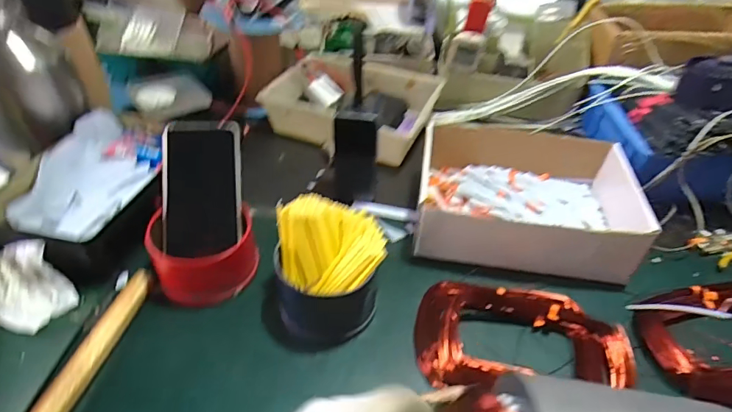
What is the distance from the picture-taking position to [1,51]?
532mm

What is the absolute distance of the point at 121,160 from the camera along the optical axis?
0.566 meters

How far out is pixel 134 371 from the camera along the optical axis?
0.413 meters

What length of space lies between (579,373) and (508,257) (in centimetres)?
12.9

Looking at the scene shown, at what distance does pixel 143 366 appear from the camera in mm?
417

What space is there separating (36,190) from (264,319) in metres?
0.310

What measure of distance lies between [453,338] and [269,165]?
1.246 feet

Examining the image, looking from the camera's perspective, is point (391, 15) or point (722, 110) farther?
point (391, 15)

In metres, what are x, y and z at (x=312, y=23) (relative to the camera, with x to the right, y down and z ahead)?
(-0.105, -0.361, 0.887)

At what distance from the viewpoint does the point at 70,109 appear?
1.950ft

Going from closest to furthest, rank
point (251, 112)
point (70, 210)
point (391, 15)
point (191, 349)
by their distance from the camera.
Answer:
point (191, 349) → point (70, 210) → point (251, 112) → point (391, 15)

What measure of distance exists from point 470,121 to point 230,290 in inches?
18.95

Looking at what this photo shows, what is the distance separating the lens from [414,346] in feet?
1.436

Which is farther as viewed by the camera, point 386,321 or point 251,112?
point 251,112

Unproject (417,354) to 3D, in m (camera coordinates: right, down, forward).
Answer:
(0.049, 0.142, 0.430)

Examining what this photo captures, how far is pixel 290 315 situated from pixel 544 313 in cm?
25.1

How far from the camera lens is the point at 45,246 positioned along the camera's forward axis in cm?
44.5

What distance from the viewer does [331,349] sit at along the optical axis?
434 mm

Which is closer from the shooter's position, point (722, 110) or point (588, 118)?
point (722, 110)

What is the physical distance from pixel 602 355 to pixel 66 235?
54.0cm

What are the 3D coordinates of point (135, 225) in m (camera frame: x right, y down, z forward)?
(-0.244, 0.021, 0.475)

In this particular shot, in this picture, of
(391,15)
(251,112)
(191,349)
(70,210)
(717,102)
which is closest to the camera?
(191,349)

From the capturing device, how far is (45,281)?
17.56 inches
